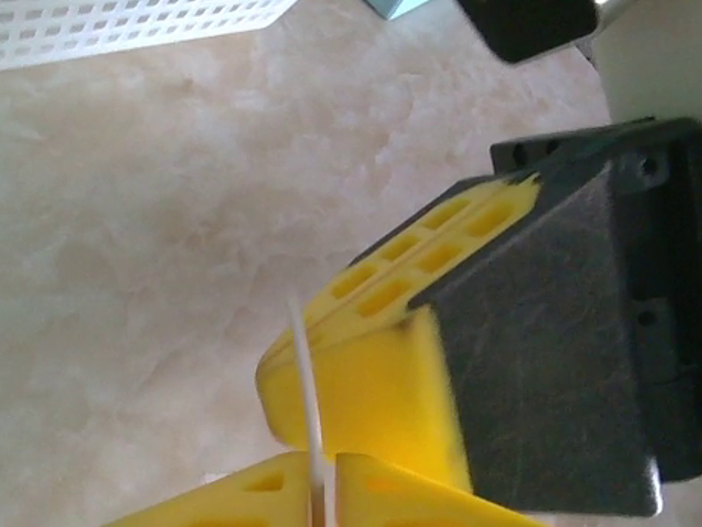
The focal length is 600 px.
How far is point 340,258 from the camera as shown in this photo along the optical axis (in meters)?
0.30

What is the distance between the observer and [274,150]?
31.2cm

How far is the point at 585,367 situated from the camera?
0.10 meters

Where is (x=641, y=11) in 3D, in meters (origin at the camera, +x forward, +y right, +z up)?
(0.119, 0.057, 0.049)

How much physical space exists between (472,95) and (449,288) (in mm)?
366

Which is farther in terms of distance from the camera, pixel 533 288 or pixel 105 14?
pixel 105 14

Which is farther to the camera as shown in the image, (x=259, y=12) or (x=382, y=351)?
(x=259, y=12)

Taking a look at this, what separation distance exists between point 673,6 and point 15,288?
220 mm

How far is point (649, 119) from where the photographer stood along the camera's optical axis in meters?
0.12

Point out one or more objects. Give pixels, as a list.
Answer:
- thin white cable (305, 381)

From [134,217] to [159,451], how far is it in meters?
0.10

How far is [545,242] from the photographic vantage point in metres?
0.09

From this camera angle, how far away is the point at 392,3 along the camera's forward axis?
406mm

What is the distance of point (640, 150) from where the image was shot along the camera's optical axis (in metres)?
0.10

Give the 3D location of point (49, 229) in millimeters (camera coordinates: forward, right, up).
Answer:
(234, -121, 14)

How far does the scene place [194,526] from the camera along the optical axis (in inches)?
2.74

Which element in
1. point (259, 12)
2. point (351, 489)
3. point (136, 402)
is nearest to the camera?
point (351, 489)

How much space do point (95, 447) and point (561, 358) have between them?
17.3cm
